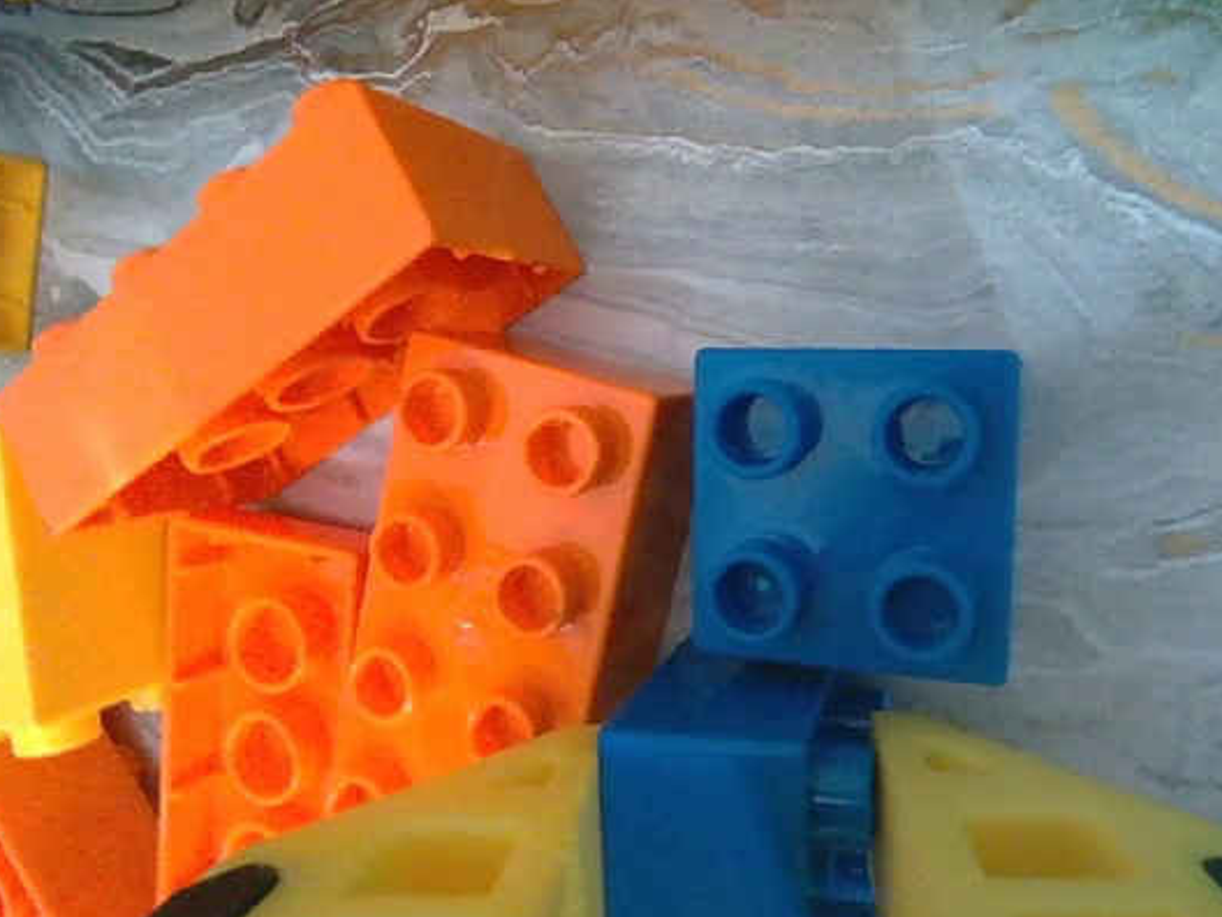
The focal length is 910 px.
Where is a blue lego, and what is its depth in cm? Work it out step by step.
Position in the image: (852, 549)
Endpoints: (848, 668), (859, 351)
Size in the image = sqrt((859 - 848)^2 + (668 - 351)^2) = 317 px
Real size: about 3.0 cm
Distance = focal length * real size / size in the image = 910 * 3.0 / 317 = 8.6 cm
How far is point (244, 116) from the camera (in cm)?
13.2
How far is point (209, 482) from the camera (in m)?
0.120
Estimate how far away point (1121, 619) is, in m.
0.098
